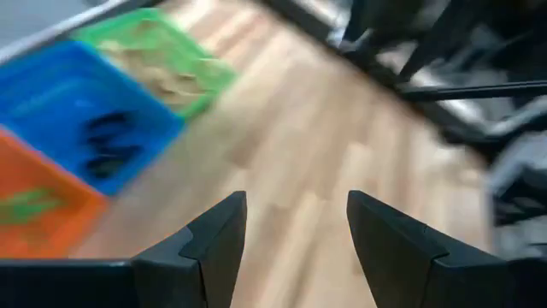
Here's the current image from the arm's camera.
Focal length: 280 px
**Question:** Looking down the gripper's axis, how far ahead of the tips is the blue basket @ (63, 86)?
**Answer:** Approximately 22.2 cm.

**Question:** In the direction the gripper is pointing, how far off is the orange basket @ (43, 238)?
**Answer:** Approximately 11.3 cm.

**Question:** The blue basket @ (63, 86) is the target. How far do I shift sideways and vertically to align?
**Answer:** Left by 25.1 cm / up by 2.3 cm.

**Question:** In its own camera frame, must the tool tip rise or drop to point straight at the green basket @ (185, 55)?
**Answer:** Up.

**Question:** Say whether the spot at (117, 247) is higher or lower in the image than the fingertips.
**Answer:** Lower.

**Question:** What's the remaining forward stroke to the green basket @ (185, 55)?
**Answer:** Approximately 32.0 cm.

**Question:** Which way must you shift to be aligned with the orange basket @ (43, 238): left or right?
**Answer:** Left.

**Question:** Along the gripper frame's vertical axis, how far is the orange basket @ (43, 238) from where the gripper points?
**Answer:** Down by 10.1 cm.

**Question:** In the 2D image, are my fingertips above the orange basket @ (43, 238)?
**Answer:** Yes.

